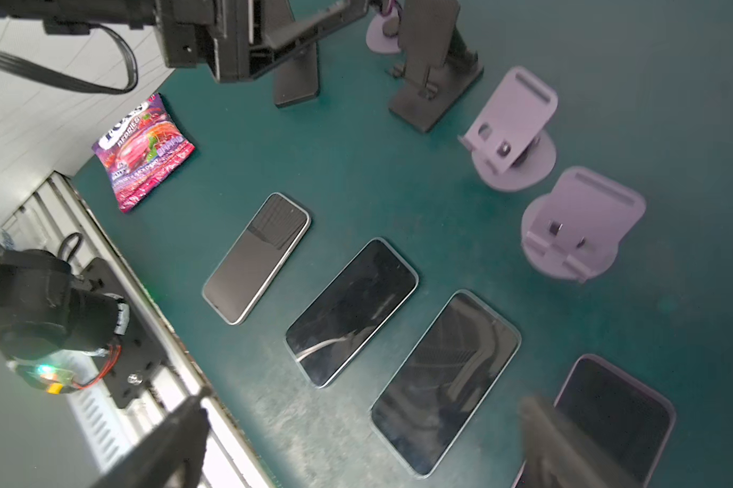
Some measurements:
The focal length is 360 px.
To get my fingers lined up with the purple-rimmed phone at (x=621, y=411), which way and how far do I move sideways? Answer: Best guess: 8.0 inches to the right.
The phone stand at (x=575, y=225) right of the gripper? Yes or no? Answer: Yes
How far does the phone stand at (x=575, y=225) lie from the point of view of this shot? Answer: About 11.4 inches from the camera.
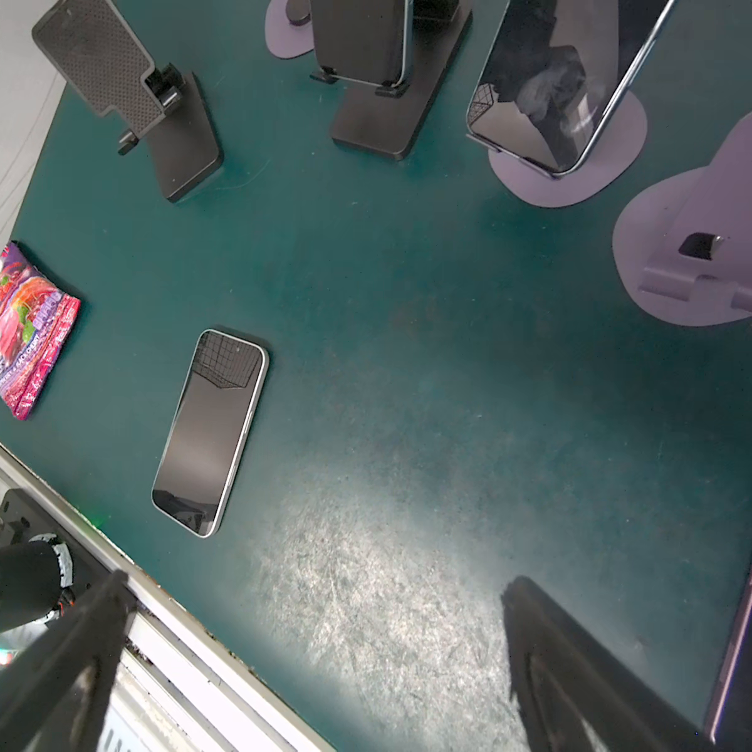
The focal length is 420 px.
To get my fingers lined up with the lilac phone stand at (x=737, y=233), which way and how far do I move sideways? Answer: Best guess: 7.1 inches to the right.
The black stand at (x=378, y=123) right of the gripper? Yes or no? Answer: Yes
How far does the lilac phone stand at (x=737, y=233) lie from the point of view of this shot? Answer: About 7.0 inches from the camera.
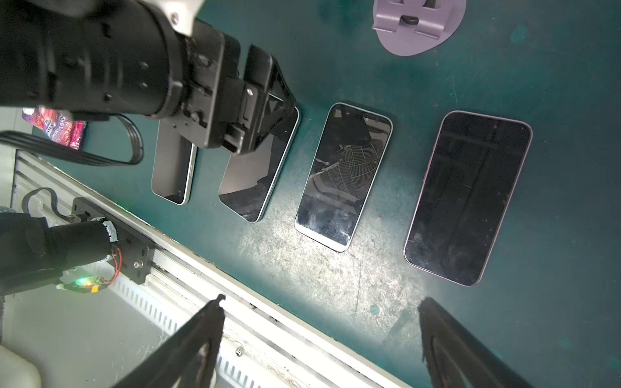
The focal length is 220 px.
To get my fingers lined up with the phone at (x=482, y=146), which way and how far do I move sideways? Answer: Best guess: 5.8 inches to the right.
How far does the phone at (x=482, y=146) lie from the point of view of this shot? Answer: About 7.8 inches from the camera.
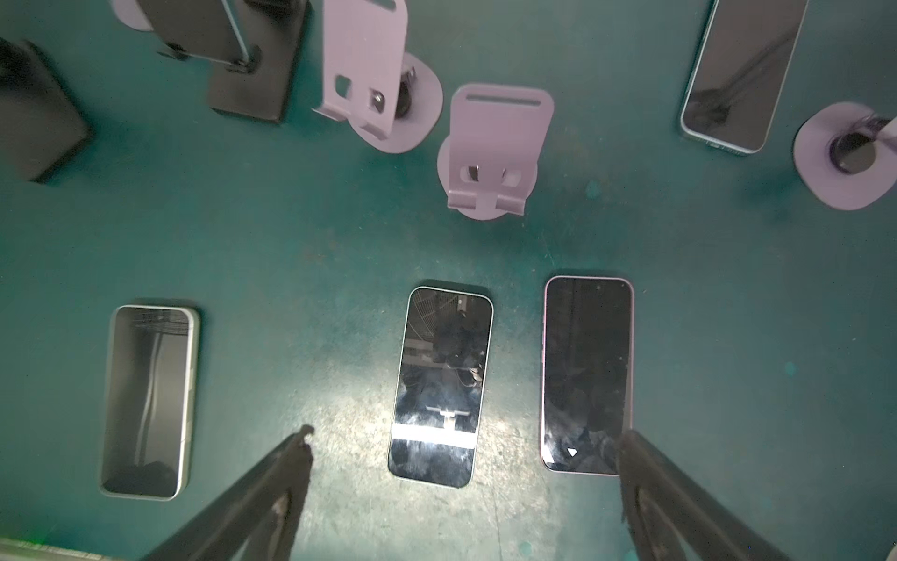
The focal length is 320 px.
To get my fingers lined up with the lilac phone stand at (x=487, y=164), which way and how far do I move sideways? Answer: Best guess: 0.7 inches to the right.
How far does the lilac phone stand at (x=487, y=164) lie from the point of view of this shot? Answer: About 8.4 inches from the camera.
